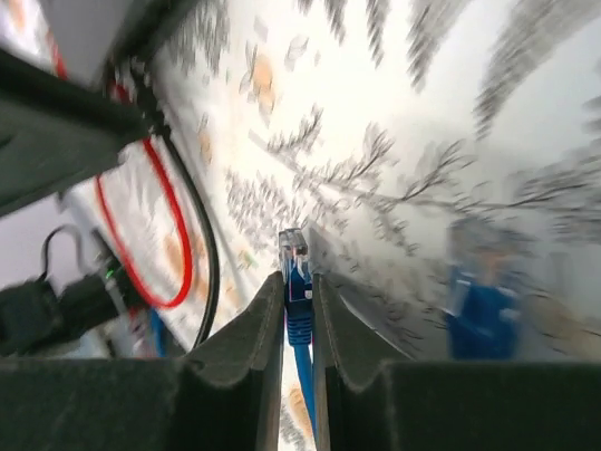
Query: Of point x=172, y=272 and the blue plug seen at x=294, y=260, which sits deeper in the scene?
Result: Point x=172, y=272
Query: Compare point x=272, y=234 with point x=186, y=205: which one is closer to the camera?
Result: Point x=272, y=234
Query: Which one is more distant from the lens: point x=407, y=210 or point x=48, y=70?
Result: Point x=48, y=70
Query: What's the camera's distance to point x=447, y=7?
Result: 3.3 in
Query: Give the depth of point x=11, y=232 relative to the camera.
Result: 28.1 in
